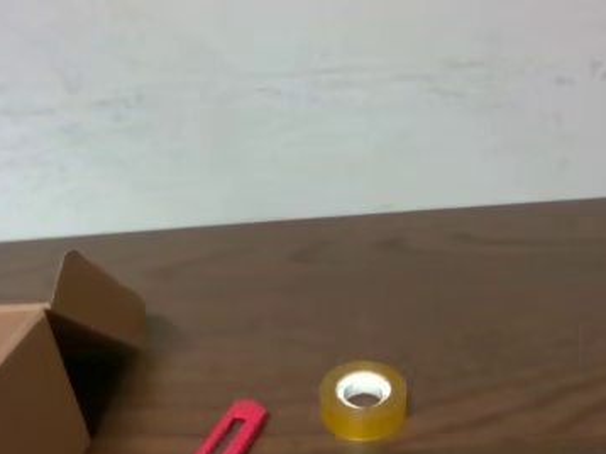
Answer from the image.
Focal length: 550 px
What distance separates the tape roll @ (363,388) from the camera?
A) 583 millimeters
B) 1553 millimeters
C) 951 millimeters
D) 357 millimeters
D) 357 millimeters

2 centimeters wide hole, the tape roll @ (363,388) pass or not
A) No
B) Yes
A) No

